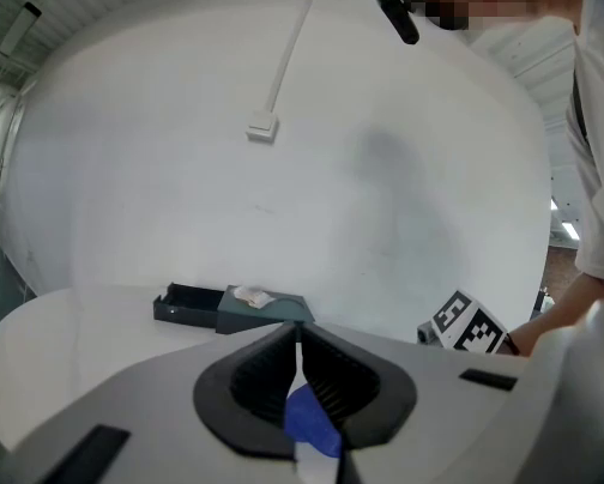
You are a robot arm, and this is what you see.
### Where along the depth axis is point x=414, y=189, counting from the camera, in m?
0.578 m.

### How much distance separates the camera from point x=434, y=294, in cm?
62.5 cm.

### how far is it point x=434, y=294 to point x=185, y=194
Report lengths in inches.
39.6 in.

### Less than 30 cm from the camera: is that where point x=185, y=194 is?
No.

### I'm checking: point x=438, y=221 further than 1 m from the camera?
No.

